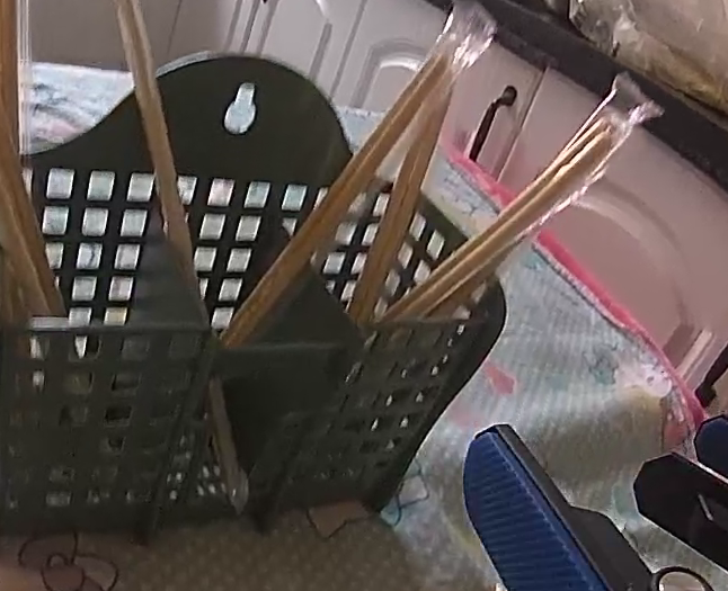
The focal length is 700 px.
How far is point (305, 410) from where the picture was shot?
23.7 centimetres

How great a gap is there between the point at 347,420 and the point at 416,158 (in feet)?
0.353

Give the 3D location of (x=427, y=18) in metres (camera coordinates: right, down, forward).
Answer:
(0.101, -0.370, 0.898)

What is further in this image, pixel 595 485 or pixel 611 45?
pixel 611 45

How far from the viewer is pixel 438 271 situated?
254mm

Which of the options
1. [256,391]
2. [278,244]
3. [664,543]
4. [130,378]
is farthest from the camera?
[664,543]

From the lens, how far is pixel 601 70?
0.648m

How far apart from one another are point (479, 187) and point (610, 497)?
38.1 centimetres

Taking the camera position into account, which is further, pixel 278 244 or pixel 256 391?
pixel 278 244

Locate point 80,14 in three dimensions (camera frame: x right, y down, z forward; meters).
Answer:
(-0.683, -0.714, 1.536)

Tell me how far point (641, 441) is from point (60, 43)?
164.9 cm

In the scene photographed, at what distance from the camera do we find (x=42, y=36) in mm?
1524

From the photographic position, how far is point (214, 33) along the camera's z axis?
149.5 cm

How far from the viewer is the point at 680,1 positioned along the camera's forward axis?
2.182 ft

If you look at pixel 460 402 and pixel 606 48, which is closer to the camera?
pixel 460 402

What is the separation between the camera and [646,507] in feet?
0.561

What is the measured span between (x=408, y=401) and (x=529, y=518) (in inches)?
6.67

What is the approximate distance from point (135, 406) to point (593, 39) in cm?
65.0

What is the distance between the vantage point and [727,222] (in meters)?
0.565

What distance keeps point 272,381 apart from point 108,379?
0.178 feet

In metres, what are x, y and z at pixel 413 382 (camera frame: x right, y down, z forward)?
(0.019, 0.031, 0.255)

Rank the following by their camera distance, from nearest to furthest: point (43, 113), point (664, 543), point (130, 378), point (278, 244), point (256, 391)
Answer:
point (130, 378) < point (256, 391) < point (278, 244) < point (664, 543) < point (43, 113)

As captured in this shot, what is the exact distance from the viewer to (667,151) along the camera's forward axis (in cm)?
61.3
